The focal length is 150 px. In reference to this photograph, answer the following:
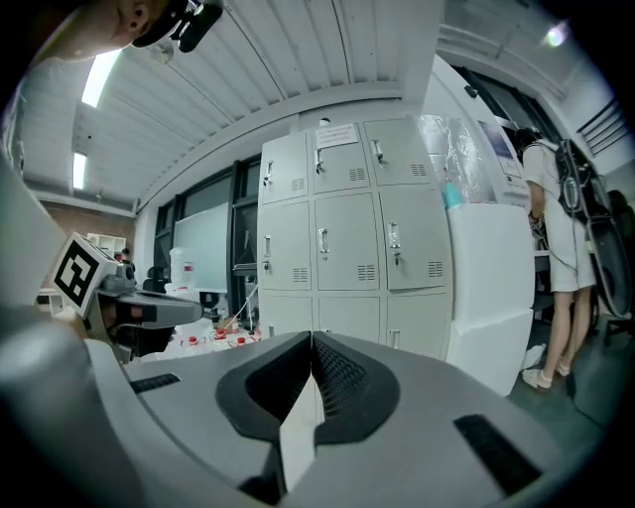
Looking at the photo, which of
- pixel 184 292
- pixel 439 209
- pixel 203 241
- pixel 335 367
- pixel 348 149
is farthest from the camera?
pixel 203 241

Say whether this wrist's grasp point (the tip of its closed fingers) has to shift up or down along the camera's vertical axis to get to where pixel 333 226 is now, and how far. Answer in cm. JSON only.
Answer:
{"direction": "up", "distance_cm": 19.1}

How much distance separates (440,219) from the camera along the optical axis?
52.0 cm

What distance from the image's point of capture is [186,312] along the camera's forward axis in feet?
0.479

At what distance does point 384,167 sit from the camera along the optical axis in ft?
1.963

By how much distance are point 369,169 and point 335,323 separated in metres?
0.720

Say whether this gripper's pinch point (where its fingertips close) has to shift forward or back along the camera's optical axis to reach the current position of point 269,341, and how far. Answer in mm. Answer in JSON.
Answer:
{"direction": "back", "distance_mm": 20}

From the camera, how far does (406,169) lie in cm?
57.0

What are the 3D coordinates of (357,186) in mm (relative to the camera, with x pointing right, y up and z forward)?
(199, 327, 628)

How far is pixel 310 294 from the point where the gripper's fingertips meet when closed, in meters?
0.561

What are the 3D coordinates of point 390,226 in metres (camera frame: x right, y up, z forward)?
(0.320, 0.131, 0.580)

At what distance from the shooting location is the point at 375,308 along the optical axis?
1.884 ft

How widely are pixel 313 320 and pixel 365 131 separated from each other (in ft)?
3.246

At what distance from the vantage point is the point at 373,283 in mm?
585

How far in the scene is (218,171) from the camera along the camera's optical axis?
1.870 meters

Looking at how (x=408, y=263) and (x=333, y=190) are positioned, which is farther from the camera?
(x=333, y=190)

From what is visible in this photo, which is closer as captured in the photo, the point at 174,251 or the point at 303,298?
the point at 303,298

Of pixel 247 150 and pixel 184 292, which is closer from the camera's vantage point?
pixel 184 292

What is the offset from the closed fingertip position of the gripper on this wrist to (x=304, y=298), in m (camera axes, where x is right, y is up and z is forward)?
(-0.037, -0.128, 0.556)

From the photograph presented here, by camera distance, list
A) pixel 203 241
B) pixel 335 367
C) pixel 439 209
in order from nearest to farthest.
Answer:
1. pixel 335 367
2. pixel 439 209
3. pixel 203 241

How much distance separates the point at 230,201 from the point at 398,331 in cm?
213.7

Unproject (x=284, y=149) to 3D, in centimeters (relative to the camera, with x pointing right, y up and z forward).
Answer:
(-17.2, 63.2, 75.1)

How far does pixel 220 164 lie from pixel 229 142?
0.418m

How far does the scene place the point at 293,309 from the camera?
2.210ft

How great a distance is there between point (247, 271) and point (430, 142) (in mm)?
1940

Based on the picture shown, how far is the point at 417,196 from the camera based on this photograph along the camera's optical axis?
0.553 m

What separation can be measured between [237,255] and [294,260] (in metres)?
1.345
